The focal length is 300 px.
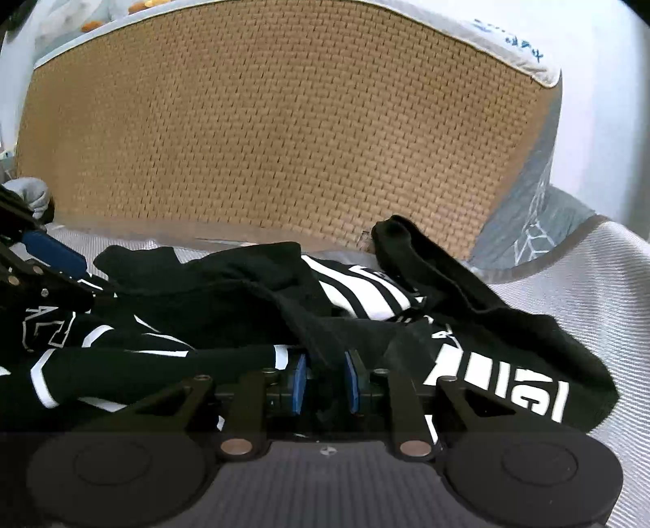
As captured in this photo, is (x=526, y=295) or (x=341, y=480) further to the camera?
(x=526, y=295)

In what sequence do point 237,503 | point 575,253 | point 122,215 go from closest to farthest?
point 237,503 → point 575,253 → point 122,215

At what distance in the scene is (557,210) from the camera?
34.3cm

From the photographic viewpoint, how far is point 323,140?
0.363 metres

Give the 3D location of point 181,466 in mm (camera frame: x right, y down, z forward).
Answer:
(-26, 34, 46)

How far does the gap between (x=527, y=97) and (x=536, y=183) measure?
0.134m

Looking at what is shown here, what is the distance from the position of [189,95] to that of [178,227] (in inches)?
7.83

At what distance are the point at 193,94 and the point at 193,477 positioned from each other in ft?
1.521

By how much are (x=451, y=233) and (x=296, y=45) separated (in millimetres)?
333

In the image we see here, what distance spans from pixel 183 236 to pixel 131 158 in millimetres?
172

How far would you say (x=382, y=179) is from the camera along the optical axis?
1.218ft

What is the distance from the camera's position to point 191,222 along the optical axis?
1.326 feet

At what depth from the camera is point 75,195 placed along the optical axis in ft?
1.365

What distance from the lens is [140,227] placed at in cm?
40.4

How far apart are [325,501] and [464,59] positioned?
0.472 m

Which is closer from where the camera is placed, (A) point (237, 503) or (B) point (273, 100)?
(A) point (237, 503)

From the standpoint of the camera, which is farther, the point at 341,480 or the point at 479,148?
the point at 479,148

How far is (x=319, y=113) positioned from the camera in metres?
0.352

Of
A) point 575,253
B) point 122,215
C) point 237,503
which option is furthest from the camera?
point 122,215

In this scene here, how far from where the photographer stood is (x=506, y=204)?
361mm

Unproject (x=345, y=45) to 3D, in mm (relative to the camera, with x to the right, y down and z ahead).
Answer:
(36, -317, 310)

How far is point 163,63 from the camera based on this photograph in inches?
13.03

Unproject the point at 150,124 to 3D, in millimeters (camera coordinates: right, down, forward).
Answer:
(-257, -248, 370)
